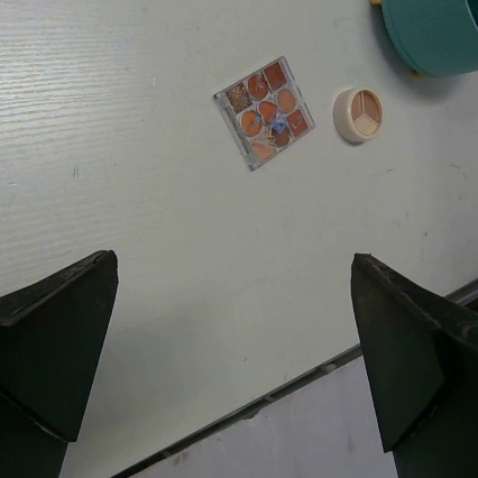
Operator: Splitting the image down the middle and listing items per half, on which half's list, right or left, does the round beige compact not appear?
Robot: Left
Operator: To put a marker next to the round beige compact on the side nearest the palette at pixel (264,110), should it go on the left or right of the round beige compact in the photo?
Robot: Left
